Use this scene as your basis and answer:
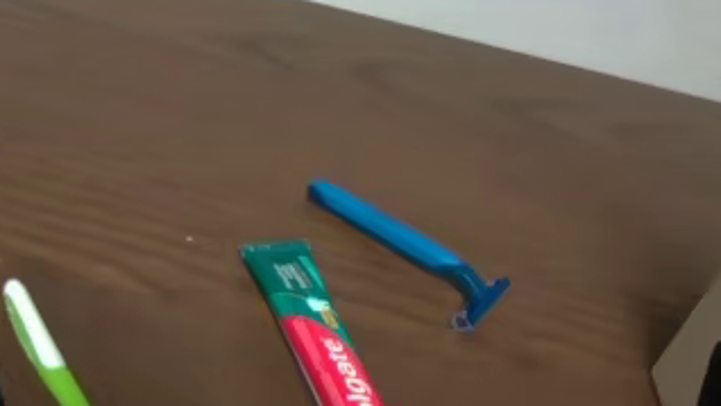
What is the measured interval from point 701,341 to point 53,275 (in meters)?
0.276

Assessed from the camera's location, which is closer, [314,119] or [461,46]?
[314,119]

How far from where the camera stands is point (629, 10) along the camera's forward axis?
602mm

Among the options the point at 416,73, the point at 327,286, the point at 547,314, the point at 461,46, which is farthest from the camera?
the point at 461,46

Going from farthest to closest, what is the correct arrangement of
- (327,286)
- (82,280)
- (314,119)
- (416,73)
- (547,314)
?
1. (416,73)
2. (314,119)
3. (547,314)
4. (327,286)
5. (82,280)

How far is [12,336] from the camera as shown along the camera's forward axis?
0.929 ft

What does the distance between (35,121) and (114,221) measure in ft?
0.289

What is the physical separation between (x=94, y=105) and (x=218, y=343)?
0.588 ft

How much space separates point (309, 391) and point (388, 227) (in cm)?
10.3

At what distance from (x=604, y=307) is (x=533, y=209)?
76 mm

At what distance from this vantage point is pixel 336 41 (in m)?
0.554

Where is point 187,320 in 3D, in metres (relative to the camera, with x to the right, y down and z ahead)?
(-0.073, 0.049, 0.313)

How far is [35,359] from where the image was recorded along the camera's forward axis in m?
0.272

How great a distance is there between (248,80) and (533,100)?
0.738ft

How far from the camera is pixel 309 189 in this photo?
15.47 inches

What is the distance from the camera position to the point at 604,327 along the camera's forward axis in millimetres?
382

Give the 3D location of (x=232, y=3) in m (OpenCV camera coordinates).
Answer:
(-0.101, -0.156, 0.561)

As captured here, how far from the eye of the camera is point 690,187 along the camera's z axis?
0.523 meters

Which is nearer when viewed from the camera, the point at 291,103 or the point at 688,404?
the point at 688,404

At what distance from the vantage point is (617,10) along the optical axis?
0.602 metres

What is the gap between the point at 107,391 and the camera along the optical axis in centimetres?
27.8

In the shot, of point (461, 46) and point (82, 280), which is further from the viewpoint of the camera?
point (461, 46)

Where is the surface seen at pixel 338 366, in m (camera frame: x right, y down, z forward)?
(-0.009, 0.063, 0.296)
